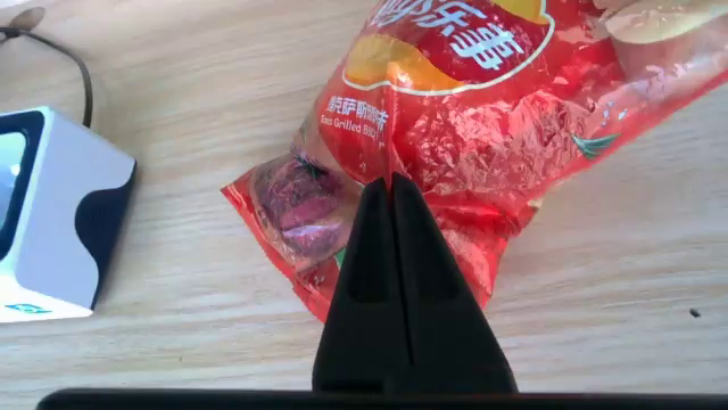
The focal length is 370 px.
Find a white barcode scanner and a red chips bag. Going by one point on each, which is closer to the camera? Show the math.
White barcode scanner: at (66, 172), depth ≈ 22.0 cm
Red chips bag: at (486, 92), depth ≈ 12.2 cm
Comparison: 12.2 < 22.0
Answer: red chips bag
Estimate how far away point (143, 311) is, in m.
0.227
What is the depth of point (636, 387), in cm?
15.8
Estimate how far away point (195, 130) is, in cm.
28.0
